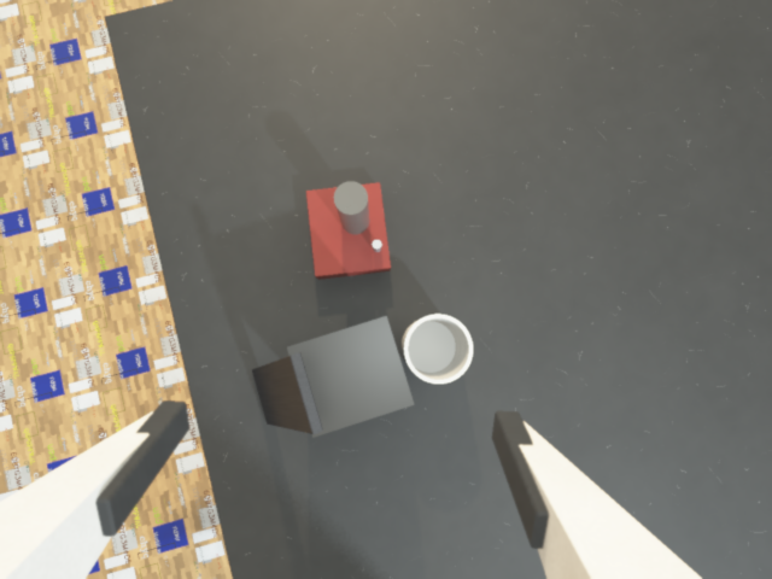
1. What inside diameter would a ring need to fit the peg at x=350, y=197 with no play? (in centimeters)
about 2.4 cm
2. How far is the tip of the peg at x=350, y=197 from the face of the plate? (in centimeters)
about 6.2 cm
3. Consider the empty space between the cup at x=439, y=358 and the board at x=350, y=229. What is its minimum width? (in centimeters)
about 5.0 cm
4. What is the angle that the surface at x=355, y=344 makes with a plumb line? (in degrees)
about 90 degrees
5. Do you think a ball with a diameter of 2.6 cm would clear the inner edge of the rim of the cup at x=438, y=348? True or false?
true
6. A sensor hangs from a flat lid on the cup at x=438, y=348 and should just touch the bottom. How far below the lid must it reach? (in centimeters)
about 5.3 cm
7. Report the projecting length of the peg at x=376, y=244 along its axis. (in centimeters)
about 1.5 cm
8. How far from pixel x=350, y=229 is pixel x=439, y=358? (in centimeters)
about 13.4 cm
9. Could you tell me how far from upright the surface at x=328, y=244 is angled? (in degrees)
about 90 degrees
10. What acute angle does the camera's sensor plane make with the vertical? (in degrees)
about 84 degrees
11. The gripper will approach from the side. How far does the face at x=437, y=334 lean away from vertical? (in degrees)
about 90 degrees
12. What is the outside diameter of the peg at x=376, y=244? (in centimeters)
about 0.7 cm
